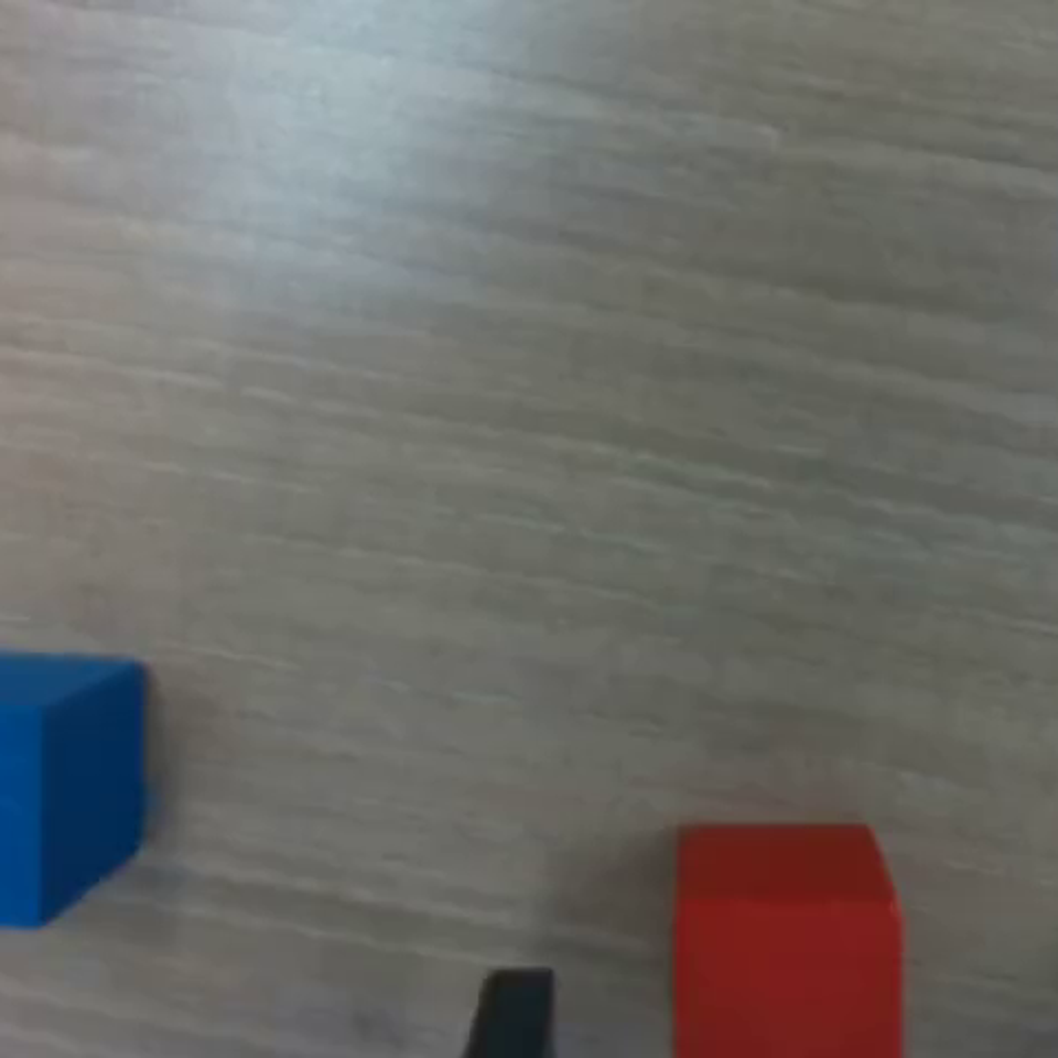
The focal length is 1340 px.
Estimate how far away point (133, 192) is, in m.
0.167
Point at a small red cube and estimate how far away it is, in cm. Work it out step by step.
Pixel: (785, 937)
Edge pixels: (673, 941), (902, 941)
Size in pixels = 902 - 673 = 229 px
Real size ≈ 2.5 cm
Distance from the camera = focal length × real size / size in pixels = 1340 × 2.5 / 229 = 14.6 cm
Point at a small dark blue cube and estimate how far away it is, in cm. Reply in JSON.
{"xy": [36, 781], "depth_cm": 14.8}
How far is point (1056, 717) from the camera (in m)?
0.170
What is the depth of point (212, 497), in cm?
17.1
